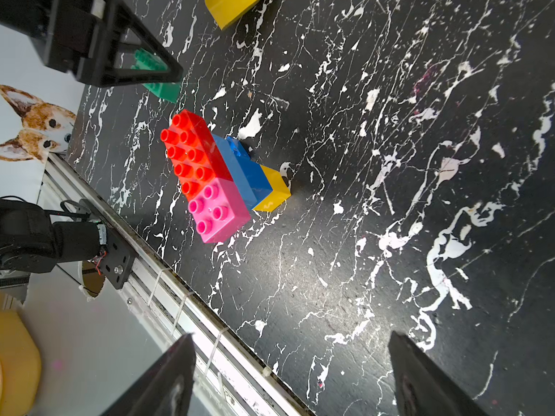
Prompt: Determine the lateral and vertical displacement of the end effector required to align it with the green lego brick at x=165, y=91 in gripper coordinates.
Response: left 132 mm, up 77 mm

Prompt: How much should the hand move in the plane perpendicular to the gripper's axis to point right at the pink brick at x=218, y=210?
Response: left 53 mm, up 12 mm

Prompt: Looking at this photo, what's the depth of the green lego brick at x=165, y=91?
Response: 244 mm

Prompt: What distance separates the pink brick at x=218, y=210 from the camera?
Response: 167 mm

